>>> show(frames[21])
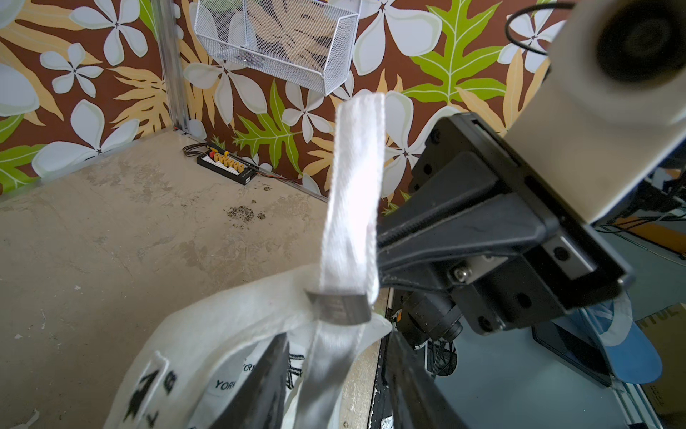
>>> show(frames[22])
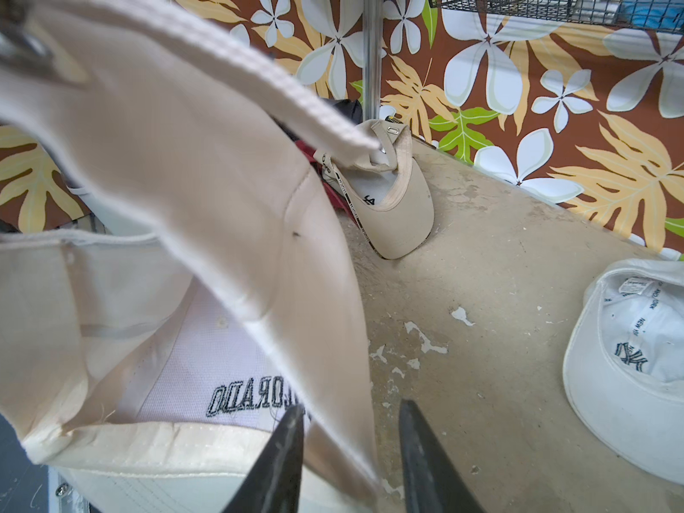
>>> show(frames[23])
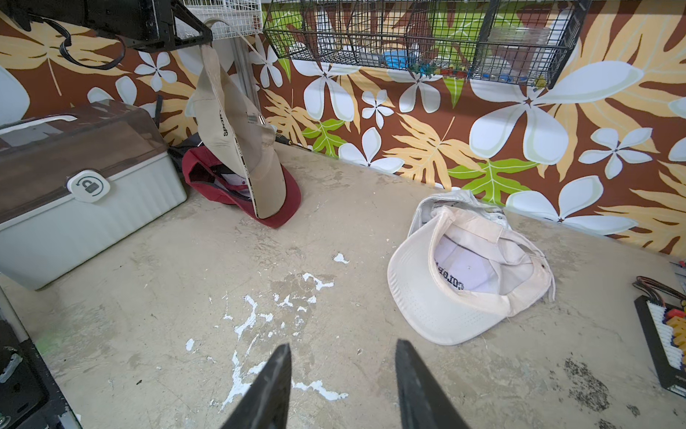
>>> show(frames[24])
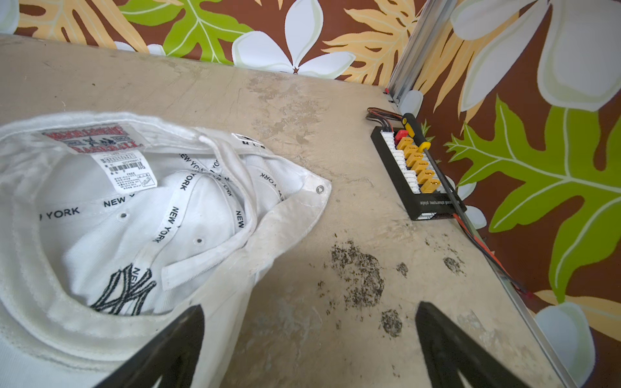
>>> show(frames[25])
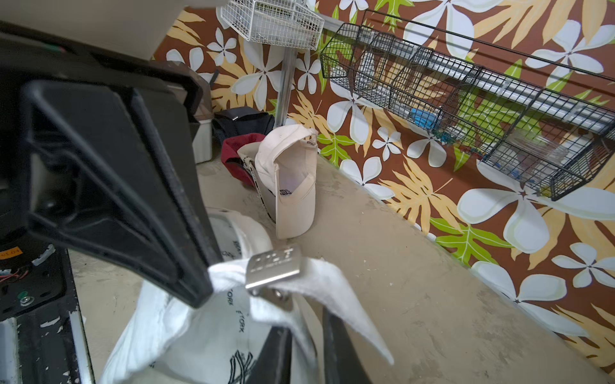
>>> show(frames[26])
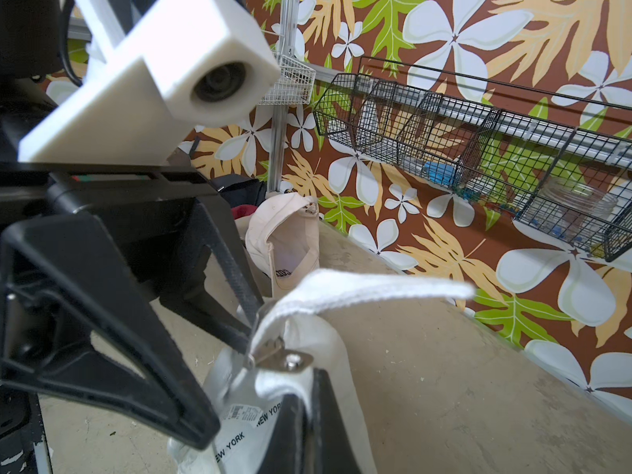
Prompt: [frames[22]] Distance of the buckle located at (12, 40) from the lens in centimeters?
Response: approx. 4.9 centimeters

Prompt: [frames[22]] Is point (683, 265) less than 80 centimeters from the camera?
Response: yes

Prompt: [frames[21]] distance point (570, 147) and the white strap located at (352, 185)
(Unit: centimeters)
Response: approx. 9.2 centimeters

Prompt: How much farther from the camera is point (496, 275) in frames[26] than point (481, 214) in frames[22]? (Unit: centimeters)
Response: 8.0 centimeters

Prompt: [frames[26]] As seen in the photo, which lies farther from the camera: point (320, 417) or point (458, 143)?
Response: point (458, 143)

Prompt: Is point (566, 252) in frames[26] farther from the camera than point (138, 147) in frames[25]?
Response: yes

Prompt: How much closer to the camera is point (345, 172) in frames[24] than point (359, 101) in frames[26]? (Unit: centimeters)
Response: 43.4 centimeters

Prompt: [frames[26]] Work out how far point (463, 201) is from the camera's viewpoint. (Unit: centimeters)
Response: approx. 62.0 centimeters

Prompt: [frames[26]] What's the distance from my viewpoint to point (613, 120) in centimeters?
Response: approx. 43.7 centimeters

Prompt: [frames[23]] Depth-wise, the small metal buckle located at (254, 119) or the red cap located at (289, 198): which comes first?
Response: the small metal buckle

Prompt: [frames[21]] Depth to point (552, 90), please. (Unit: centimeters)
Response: approx. 9.3 centimeters

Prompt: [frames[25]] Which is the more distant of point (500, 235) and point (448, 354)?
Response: point (500, 235)

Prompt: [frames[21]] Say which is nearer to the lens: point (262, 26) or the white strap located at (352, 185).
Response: the white strap located at (352, 185)

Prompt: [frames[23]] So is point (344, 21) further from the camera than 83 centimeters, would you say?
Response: no

